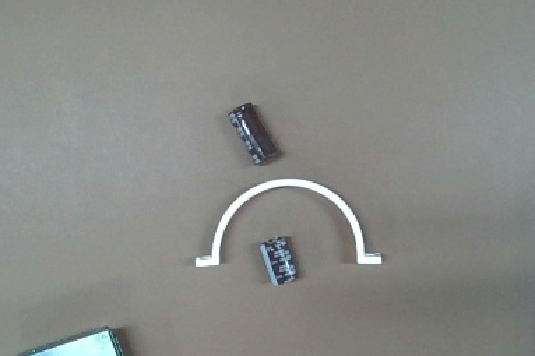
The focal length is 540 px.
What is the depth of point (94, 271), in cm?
60.5
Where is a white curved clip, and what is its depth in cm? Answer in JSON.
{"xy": [365, 258], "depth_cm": 57.2}
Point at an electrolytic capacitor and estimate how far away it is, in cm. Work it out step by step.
Pixel: (247, 123)
Edge pixels: (239, 108), (268, 160)
Span in pixels = sqrt((268 - 239)**2 + (160 - 108)**2) = 60 px
Real span ~ 6.2 cm
Distance from the camera = focal length * real span / span in pixels = 540 * 6.2 / 60 = 55.8 cm
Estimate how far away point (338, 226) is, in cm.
59.5
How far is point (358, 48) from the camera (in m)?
0.58
